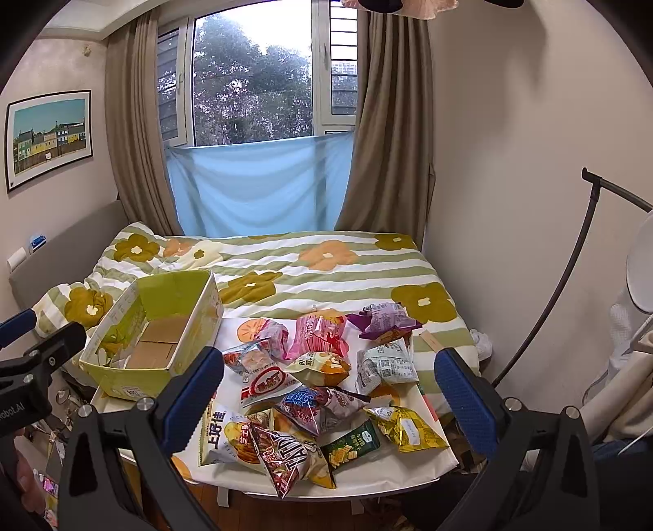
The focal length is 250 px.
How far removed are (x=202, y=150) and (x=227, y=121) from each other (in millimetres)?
246

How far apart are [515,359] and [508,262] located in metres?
0.385

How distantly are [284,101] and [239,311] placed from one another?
1268 mm

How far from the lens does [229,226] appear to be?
1.578 meters

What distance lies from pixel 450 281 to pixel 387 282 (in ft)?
1.251

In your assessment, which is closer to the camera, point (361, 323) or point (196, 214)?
point (361, 323)

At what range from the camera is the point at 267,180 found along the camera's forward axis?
1.459 metres

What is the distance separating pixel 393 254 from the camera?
1.149 meters

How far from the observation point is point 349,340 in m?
0.500

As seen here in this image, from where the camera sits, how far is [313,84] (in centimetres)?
116.2

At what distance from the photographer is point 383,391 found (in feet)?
1.227

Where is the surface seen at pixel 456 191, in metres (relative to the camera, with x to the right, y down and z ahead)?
(0.600, -0.401, 0.988)

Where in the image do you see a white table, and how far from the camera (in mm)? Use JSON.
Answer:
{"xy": [433, 462], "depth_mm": 249}

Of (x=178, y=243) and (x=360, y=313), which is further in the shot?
(x=178, y=243)

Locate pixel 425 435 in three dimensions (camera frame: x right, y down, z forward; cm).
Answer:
(11.9, 18.8, 24.1)

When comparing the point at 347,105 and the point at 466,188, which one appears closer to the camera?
the point at 466,188

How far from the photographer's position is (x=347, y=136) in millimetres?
1330

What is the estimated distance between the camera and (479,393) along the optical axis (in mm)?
73
